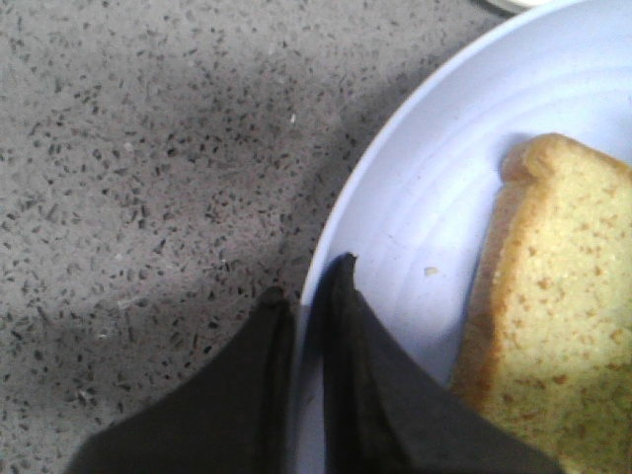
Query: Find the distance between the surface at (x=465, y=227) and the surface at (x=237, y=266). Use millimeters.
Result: 67mm
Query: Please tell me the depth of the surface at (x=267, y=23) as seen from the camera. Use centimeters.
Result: 14.7cm
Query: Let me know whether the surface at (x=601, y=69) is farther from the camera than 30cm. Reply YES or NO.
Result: NO
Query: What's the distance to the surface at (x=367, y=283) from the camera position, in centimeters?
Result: 13.9cm
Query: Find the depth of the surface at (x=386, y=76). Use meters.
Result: 0.150m
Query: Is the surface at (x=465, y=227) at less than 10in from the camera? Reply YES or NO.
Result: YES
